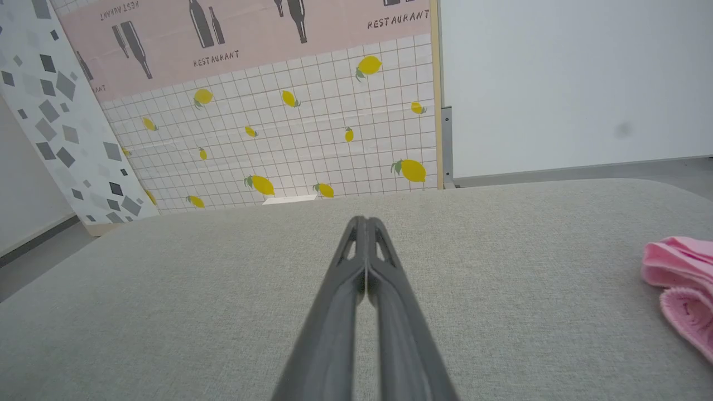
- If you stretched a string from the point at (253, 173) straight to the point at (114, 215), how long would it be? Answer in a sentence.
- distance from the point at (253, 173) to the point at (114, 215) is roughly 827 millimetres
- Is the point at (253, 173) or is the point at (114, 215) the farther one from the camera? Answer in a sentence.
- Of the point at (253, 173) and the point at (114, 215), the camera is farther from the point at (114, 215).
- What's the z-distance of the point at (624, 67) from the camera? Answer in a sentence.
- From the look of it, the point at (624, 67) is 847 millimetres from the camera.
- Estimate depth: the point at (220, 47). Answer in a sentence.
- The depth at the point at (220, 47) is 861 millimetres.
- How long would a straight line from the point at (573, 49) to the point at (624, 67) be? Answer in a sentence.
- The point at (573, 49) and the point at (624, 67) are 177 millimetres apart.
